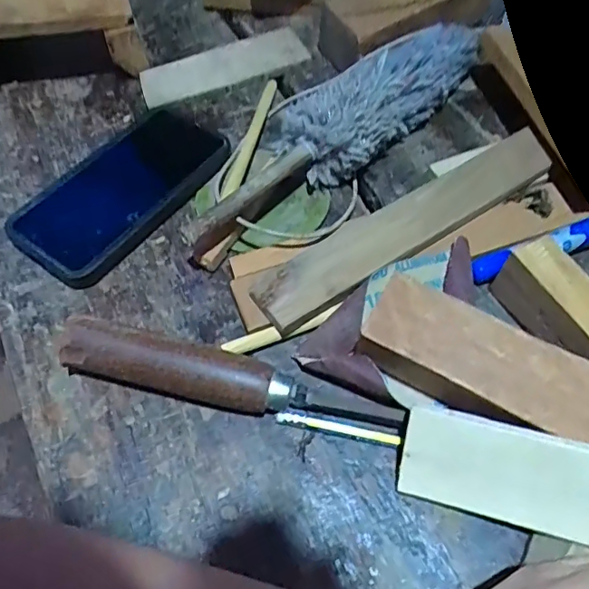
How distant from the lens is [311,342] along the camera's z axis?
0.32 metres

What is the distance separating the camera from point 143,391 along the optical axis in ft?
1.02

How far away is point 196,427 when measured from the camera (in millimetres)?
305

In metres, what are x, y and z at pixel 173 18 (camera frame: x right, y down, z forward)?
(-0.121, -0.275, 0.516)

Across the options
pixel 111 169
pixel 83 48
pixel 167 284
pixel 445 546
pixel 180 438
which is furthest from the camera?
pixel 83 48

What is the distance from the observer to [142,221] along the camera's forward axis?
1.194ft

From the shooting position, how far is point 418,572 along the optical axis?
266 mm

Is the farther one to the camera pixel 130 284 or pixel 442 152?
pixel 442 152

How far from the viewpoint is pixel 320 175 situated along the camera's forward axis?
0.38 m

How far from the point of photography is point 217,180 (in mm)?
398

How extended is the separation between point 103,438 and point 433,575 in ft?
0.64

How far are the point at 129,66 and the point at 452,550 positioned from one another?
437 millimetres

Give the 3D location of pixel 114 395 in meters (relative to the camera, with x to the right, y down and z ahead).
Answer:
(-0.108, 0.061, 0.312)

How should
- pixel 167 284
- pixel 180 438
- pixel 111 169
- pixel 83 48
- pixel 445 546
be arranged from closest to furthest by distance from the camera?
pixel 445 546, pixel 180 438, pixel 167 284, pixel 111 169, pixel 83 48

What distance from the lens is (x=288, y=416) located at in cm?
29.9

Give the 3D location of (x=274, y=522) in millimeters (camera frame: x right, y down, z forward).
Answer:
(-11, 123, 279)

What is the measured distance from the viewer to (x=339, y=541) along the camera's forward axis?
27.4 centimetres

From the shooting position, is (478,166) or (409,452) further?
(478,166)

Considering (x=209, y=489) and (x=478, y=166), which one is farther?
(x=478, y=166)

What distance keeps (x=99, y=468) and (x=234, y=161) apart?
239 millimetres

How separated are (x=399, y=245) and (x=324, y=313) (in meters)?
0.07

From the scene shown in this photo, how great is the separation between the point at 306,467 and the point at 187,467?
68 millimetres

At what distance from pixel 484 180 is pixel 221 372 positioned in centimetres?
23.5
